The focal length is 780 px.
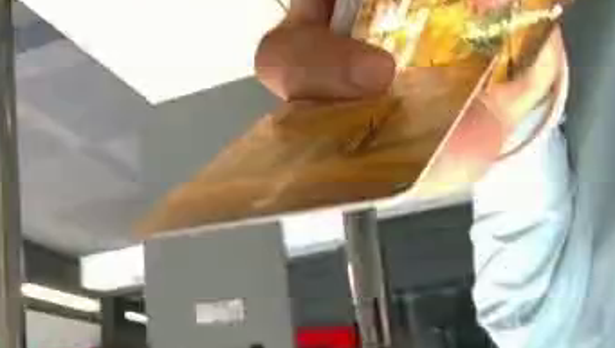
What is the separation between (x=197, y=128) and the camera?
1219 millimetres

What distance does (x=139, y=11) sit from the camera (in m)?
0.537

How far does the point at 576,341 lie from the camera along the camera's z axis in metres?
0.716

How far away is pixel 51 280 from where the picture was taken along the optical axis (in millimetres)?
3653

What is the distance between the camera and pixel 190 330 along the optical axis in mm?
1075

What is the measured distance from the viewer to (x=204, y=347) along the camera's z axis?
1063 mm

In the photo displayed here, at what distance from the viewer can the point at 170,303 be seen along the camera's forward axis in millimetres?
1093

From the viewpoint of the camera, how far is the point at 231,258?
1.121 meters
